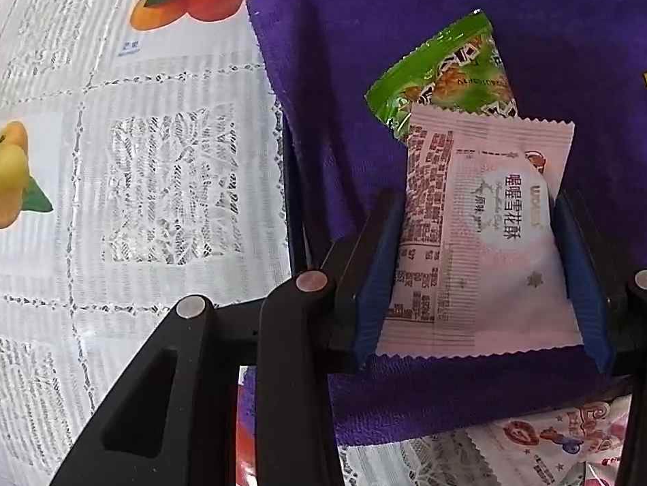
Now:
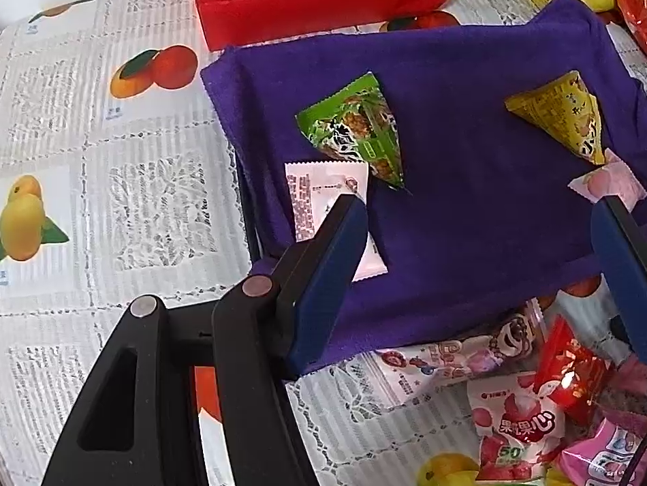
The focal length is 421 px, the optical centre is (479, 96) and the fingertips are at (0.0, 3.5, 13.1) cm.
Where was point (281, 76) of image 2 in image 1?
[359, 12]
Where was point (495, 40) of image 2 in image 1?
out of view
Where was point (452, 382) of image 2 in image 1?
[593, 457]
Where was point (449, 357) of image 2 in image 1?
[591, 425]
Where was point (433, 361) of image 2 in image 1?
[570, 432]
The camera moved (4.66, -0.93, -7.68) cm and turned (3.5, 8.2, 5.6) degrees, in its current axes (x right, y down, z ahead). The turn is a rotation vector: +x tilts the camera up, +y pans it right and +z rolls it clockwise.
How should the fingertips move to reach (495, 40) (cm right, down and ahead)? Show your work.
Same point in image 1: out of view, so can't triangulate
Estimated depth: about 35.7 cm
Right of the camera = (x - centre x) * depth / focal length = (495 - 479) * 35.7 / 421 = 1.4 cm
Down from the camera = (y - centre y) * depth / focal length = (40 - 96) * 35.7 / 421 = -4.7 cm
From the fingertips = (right, down, depth) - fingertips = (1.4, -4.7, 35.7) - (0.0, 3.5, 13.1) = (1.4, -8.2, 22.6) cm
Is that point where the fingertips would close? no
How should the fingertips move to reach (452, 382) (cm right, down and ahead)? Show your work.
Same point in image 1: (593, 457)
Lens distortion: too large to triangulate
Estimated depth: about 18.9 cm
Right of the camera: about -1.4 cm
Down from the camera: about 15.5 cm
From the fingertips = (right, down, depth) - fingertips = (-1.4, 15.5, 18.9) - (0.0, 3.5, 13.1) = (-1.4, 12.0, 5.8) cm
Is that point where the fingertips would close? no
